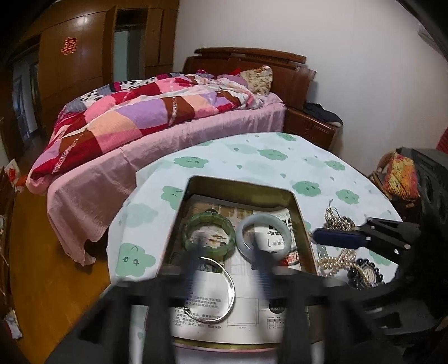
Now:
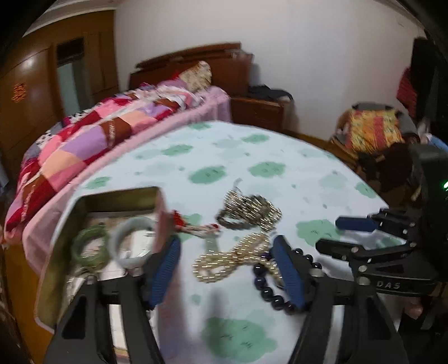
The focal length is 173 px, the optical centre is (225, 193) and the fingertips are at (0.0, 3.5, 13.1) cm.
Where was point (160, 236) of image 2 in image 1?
[303, 237]
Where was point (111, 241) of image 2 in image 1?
[240, 233]
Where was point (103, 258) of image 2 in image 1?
[229, 250]
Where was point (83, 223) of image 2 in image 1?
[186, 204]
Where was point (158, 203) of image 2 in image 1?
[290, 206]
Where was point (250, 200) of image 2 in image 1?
[344, 220]
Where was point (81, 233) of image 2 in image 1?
[194, 217]
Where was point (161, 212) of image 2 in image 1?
[298, 215]
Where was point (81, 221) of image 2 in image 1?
[184, 202]
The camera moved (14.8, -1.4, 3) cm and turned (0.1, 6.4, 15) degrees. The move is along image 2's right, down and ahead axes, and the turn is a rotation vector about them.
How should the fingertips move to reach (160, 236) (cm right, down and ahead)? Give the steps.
In image 1: (303, 237)
Lens distortion: too large to triangulate
Depth ≈ 16.4 cm
Right of the camera ≈ -6.7 cm
Down from the camera ≈ 4.5 cm
Offset = (right, down, depth) - fingertips = (-6.7, 4.5, 16.4) - (0.0, 3.5, 13.1) = (-6.7, 1.0, 3.3) cm
If I closed now, would that point be between the fingertips? no
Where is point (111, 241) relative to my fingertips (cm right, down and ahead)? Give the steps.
In image 1: (240, 233)
Lens distortion: too large to triangulate
Depth ≈ 17.4 cm
Right of the camera ≈ -14.1 cm
Down from the camera ≈ 6.0 cm
Offset = (right, down, depth) - fingertips = (-14.1, 6.0, 17.4) - (0.0, 3.5, 13.1) = (-14.1, 2.5, 4.3) cm
If I closed now, would that point be between the fingertips? no
